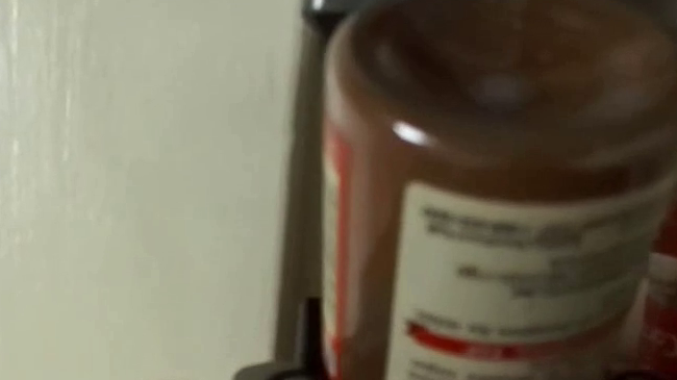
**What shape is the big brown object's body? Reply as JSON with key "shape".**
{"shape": "cylindrical"}

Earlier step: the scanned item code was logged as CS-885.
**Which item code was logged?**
CS-885

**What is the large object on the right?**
a brown bottle or jar with a label

**Calculate the distance from the spot at pixel (298,197) to the spot seen at (517,304). Report lengths in meters. No need to be exact.**
About 0.10 m

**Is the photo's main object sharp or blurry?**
blurry

